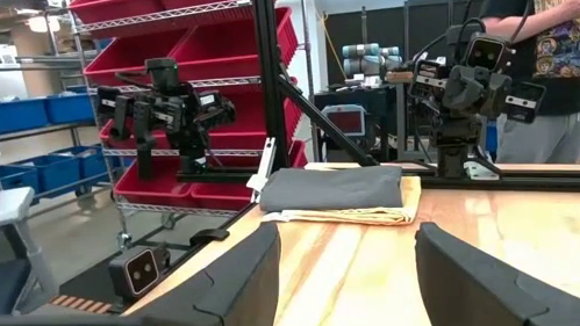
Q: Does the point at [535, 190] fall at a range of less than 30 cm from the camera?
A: nope
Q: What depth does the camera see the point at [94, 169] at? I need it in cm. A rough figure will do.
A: 299 cm
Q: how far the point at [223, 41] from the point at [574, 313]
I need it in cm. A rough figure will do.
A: 194 cm
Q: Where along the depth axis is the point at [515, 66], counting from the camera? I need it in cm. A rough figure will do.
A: 135 cm
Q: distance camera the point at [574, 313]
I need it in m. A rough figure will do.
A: 0.06 m
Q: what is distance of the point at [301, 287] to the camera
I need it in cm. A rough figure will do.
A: 44 cm
